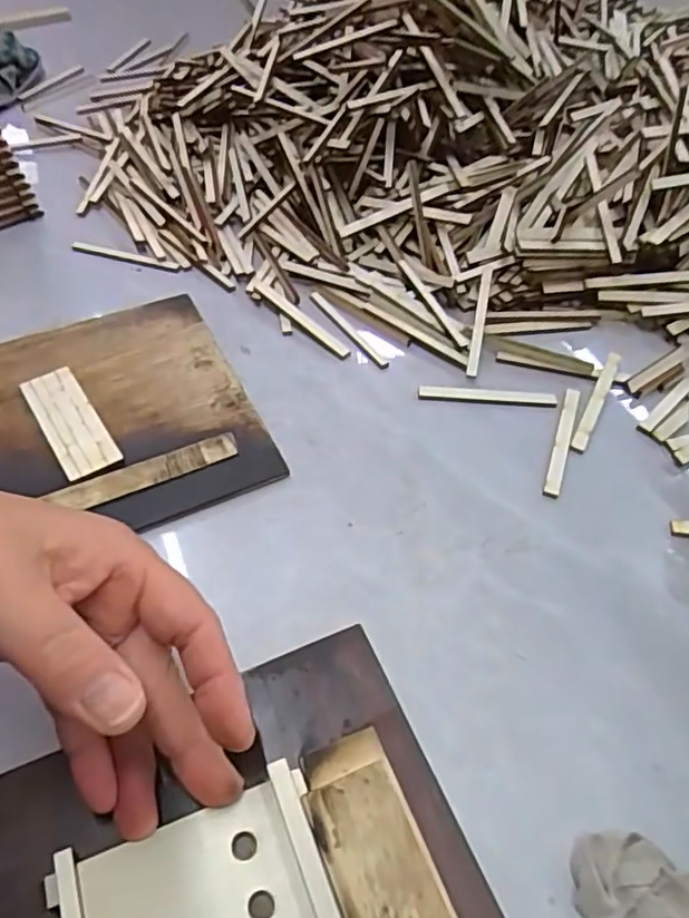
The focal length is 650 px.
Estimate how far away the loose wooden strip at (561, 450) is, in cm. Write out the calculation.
Edge pixels: (573, 389), (550, 497)
Actual size ≈ 6.1 cm
Apparent size = √((573 - 550)² + (497 - 389)²) = 110 px
Depth = focal length · actual size / apparent size = 650 · 6.1 / 110 = 36.0 cm
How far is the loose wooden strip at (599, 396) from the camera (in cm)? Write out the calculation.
Edge pixels: (616, 354), (576, 451)
Actual size ≈ 6.1 cm
Apparent size = √((616 - 576)² + (451 - 354)²) = 105 px
Depth = focal length · actual size / apparent size = 650 · 6.1 / 105 = 37.8 cm
